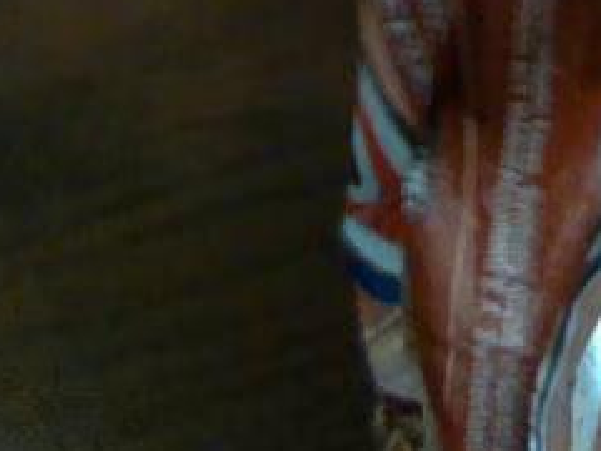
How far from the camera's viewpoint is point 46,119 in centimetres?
8.0

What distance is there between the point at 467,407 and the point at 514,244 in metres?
0.01

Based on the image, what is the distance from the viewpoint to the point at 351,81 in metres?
0.08

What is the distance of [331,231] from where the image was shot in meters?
0.09

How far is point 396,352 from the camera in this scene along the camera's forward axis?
2.94 inches

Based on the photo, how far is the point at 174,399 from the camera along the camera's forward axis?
0.09 m

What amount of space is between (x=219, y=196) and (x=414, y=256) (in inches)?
0.89

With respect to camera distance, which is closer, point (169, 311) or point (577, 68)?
point (577, 68)

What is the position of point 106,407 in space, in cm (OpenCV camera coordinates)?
(-1.9, 1.8, 8.7)

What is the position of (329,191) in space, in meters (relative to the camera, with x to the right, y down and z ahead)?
(0.003, -0.003, 0.085)

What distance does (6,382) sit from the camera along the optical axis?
0.09m

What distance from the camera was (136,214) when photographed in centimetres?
8.3

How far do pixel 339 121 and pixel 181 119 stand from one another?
0.049 ft

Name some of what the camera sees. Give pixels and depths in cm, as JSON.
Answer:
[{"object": "packet", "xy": [514, 201], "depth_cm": 6.7}]

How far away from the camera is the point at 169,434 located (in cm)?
8.9

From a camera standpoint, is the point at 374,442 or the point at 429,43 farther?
the point at 374,442

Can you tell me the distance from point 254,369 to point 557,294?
0.116 feet

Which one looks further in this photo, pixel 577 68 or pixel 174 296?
pixel 174 296
